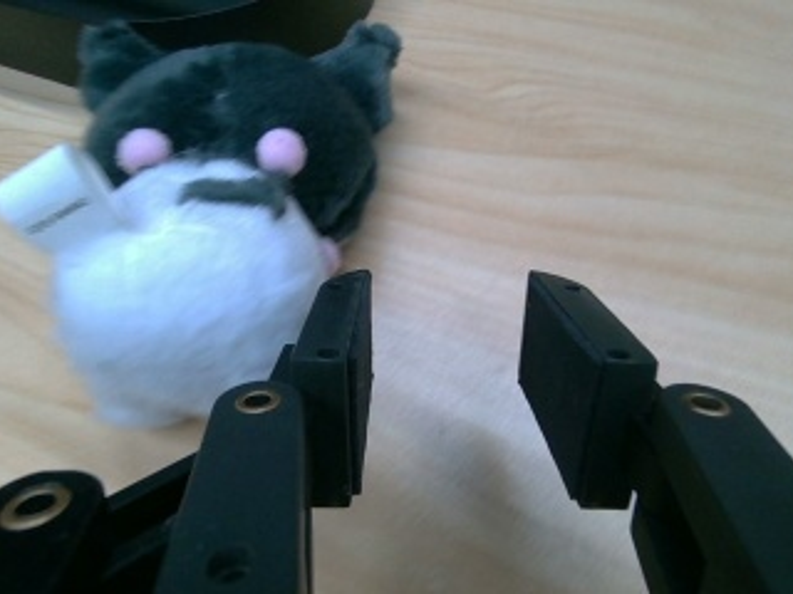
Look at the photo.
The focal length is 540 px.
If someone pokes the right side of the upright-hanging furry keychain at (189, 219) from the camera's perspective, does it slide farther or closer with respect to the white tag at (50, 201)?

closer

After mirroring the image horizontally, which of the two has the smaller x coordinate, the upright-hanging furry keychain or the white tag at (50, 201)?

the upright-hanging furry keychain

